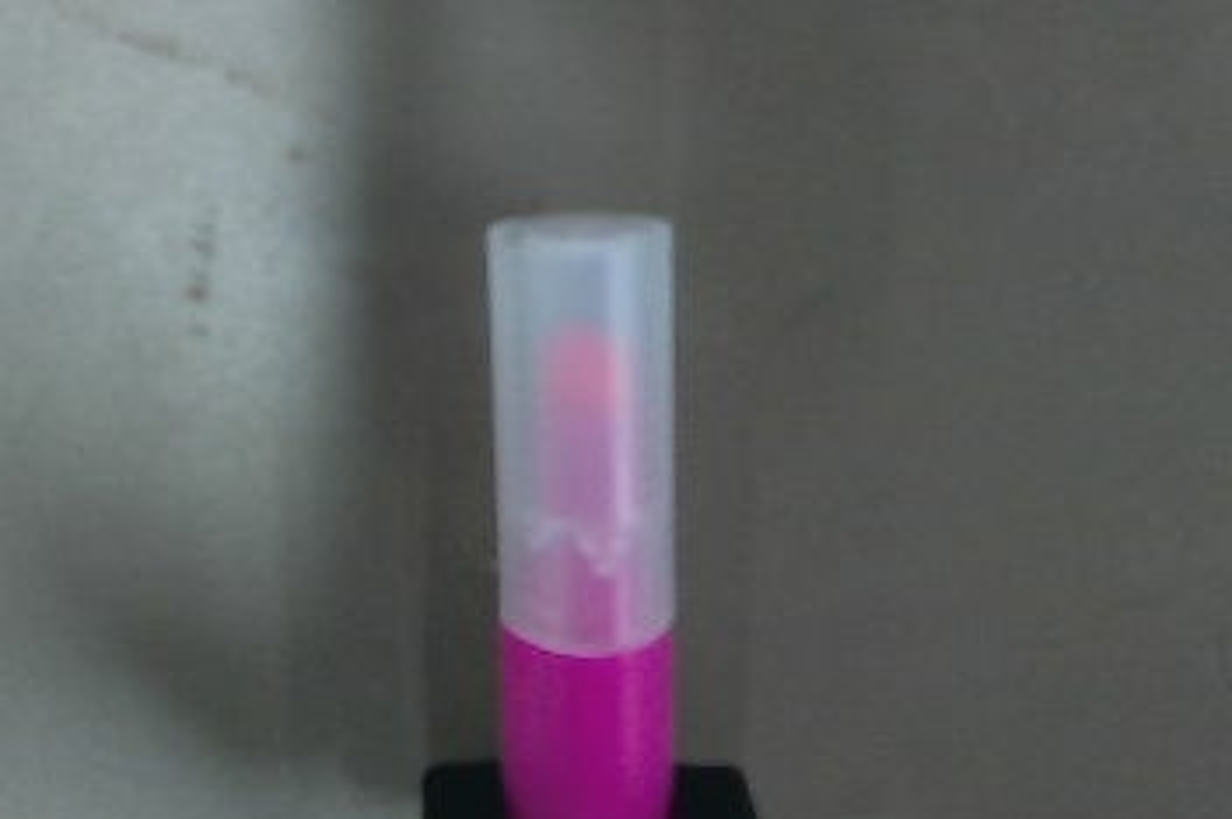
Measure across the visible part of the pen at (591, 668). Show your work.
Physical size ≈ 1.4 cm
Opposite edges: (502, 668), (670, 668)
Size in pixels = 670 - 502 = 168 px
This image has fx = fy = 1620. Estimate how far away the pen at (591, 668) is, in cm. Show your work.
Depth = focal length × physical size / size in pixels = 1620 × 1.4 / 168 = 13.5 cm
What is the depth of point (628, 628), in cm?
13.7
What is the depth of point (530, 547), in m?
0.138
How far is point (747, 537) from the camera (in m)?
0.154
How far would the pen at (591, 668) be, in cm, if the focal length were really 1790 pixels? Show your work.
Depth = focal length × physical size / size in pixels = 1790 × 1.4 / 168 = 14.9 cm
